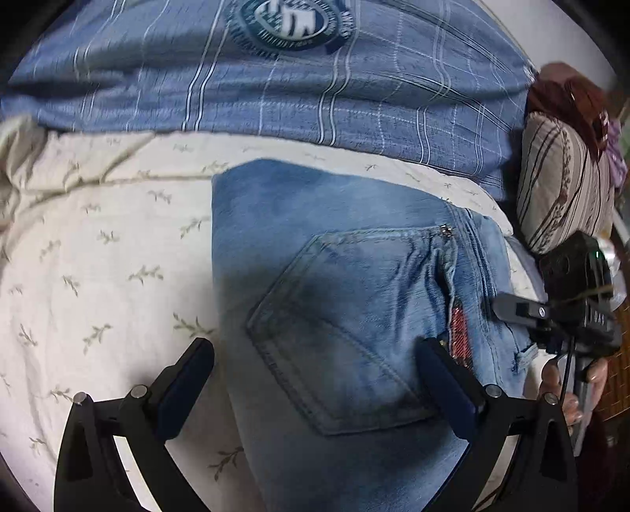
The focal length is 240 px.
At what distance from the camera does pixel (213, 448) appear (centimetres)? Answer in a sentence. I'd estimate 9.1 centimeters.
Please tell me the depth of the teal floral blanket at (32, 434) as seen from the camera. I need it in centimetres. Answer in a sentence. I can't tell, because I don't see any teal floral blanket.
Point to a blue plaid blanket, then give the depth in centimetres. (295, 87), 21.7 centimeters
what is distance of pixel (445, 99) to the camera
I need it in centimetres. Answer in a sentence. The camera is 26.5 centimeters from pixel (445, 99).
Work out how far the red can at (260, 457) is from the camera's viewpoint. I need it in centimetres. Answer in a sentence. This photo doesn't show any red can.
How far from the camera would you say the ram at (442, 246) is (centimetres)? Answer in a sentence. The camera can't see the ram from here.
